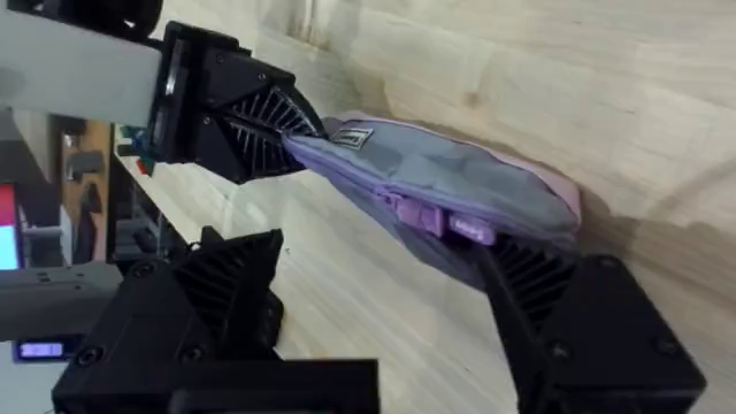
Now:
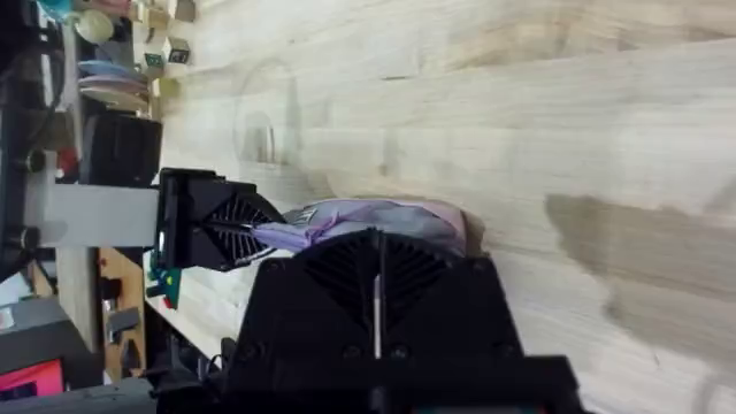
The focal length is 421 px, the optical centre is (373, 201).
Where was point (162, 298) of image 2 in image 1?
[136, 160]
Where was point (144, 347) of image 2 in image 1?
[106, 194]
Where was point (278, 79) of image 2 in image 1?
out of view
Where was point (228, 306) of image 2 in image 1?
[216, 194]
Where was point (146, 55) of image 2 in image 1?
out of view
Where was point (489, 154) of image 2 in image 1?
[655, 128]
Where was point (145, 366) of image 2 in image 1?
[106, 212]
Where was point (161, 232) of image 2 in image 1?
[159, 113]
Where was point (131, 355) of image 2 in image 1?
[92, 199]
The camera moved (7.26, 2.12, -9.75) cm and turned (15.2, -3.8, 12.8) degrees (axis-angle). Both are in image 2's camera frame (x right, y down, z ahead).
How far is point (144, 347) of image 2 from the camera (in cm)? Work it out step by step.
Match in image 1: (106, 194)
Lens distortion: small
Corrected for the turn = (106, 194) rotated by (-15.2, 3.8, -12.8) degrees = (149, 363)
Parallax in y = 363 − 347 = 16 px
Pixels from centre = 363 − 201 = 162 px
Depth = (focal length × move down − pixels from centre × move ahead) ÷ parallax = (421 × 2.12 − 162 × (-9.75)) ÷ 16 = (892.52 − (-1579.5)) ÷ 16 = 2472.02 ÷ 16 = 154.5 cm
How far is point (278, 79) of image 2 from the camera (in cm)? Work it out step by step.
Match in image 1: out of view, so can't triangulate
Depth by eye ≈ 52.0 cm
